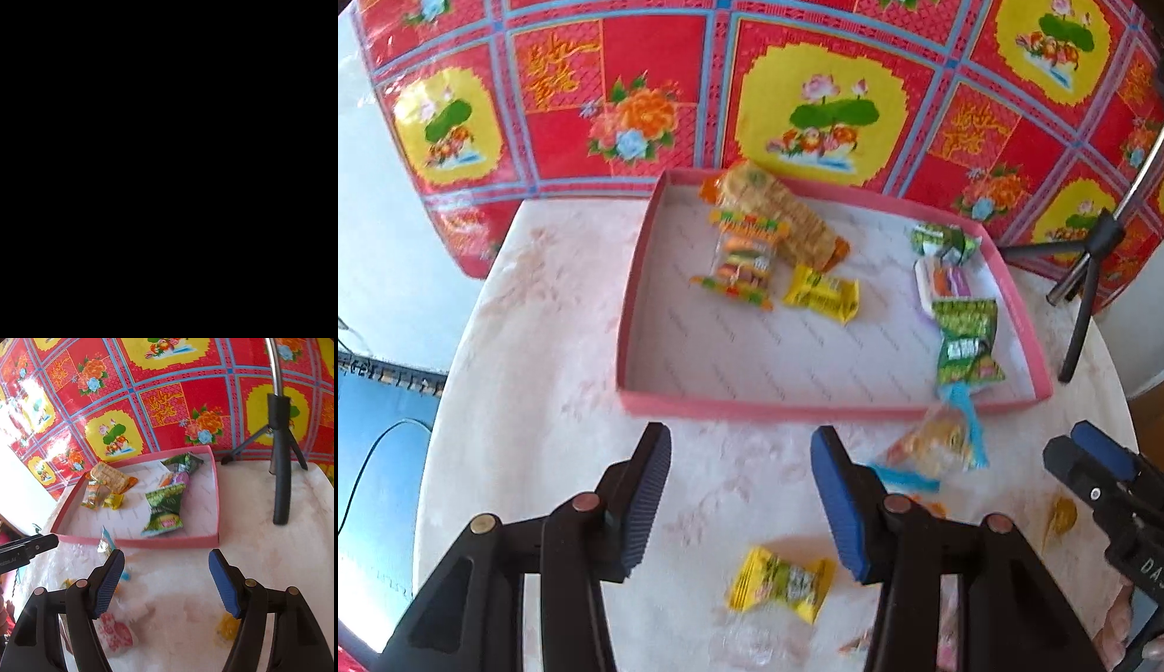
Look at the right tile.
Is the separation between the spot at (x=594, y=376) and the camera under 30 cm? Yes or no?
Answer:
Yes.
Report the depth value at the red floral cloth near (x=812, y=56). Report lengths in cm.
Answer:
17.5 cm.
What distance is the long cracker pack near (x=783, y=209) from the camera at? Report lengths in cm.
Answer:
Somewhere near 23.1 cm.
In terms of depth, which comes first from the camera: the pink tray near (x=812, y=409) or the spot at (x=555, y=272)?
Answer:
The pink tray near (x=812, y=409) is nearer.
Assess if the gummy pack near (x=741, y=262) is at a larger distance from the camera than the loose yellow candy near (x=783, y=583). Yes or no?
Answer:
Yes.
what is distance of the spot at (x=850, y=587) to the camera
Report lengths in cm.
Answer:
That's 14.7 cm.
